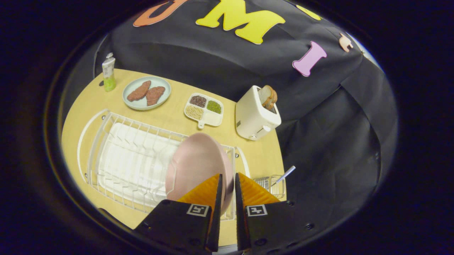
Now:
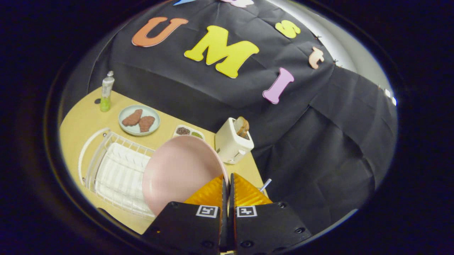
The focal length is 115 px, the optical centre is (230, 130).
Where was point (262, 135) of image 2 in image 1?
[288, 108]
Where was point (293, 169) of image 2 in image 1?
[314, 152]
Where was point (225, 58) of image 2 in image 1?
[246, 25]
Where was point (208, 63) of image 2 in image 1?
[225, 28]
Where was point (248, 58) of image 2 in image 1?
[274, 26]
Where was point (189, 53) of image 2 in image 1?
[201, 21]
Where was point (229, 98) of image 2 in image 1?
[253, 65]
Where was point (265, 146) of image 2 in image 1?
[290, 120]
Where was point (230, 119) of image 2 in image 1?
[255, 88]
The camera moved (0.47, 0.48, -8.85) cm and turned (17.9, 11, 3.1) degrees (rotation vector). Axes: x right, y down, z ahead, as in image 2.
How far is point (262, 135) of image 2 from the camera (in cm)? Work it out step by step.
Same point in image 1: (288, 108)
Lens distortion: too large to triangulate
Depth: about 95.8 cm
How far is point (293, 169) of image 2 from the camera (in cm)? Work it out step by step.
Same point in image 1: (314, 152)
Lens distortion: too large to triangulate
Depth: about 78.6 cm
